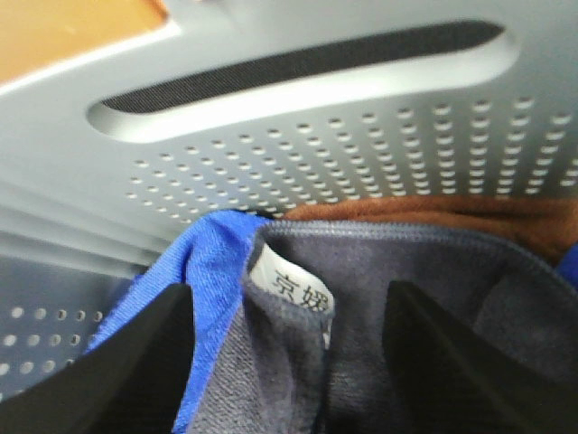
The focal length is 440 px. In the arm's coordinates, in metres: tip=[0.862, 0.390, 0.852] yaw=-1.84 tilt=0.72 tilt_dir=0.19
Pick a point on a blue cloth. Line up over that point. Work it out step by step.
Blue cloth: at (205, 258)
Spot straight below the gripper: (288, 314)
Error right in the image: about -0.055 m
Error up in the image: about 0.023 m
Image right, in the arm's axes = (cos(yaw), sin(yaw)) = (cos(-1.84), sin(-1.84)) = (-0.266, -0.964)
Image up, in the arm's axes = (-sin(yaw), cos(yaw)) = (0.964, -0.266)
Move = error right * image right + error up * image up = -0.055 * (-0.266, -0.964) + 0.023 * (0.964, -0.266) = (0.037, 0.047) m
Goal = tip + move = (0.862, 0.390) + (0.037, 0.047) = (0.899, 0.437) m
Length of the move = sqrt(0.037^2 + 0.047^2) = 0.060 m
Lined up to begin with (within 0.02 m)? 0.060 >= 0.02, so no
